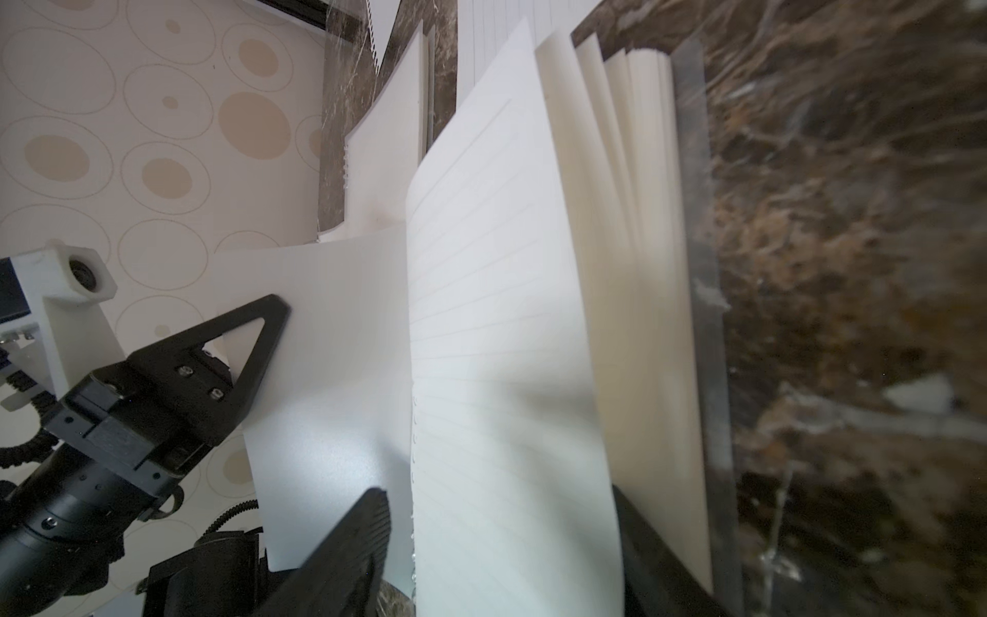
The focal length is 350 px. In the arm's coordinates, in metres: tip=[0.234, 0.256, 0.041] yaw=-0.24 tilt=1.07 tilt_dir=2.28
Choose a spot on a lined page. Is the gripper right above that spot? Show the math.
Lined page: pixel (491, 22)
Spot straight below the gripper: (569, 479)
Error right in the picture ≈ -0.046 m
Error up in the picture ≈ 0.179 m
Picture right, in the arm's axes = (cos(yaw), sin(yaw)) = (cos(-0.24), sin(-0.24)) = (0.971, -0.238)
Picture up, in the arm's axes = (-sin(yaw), cos(yaw)) = (0.238, 0.971)
Move = error right × picture right + error up × picture up = -0.046 × (0.971, -0.238) + 0.179 × (0.238, 0.971) = (-0.002, 0.185) m
Target = tip + move = (0.234, 0.256) + (-0.002, 0.185) = (0.232, 0.441) m
Distance to move = √((-0.002)² + 0.185²) = 0.185 m
Lined up (within 0.02 m)? 0.185 ≥ 0.02, so no
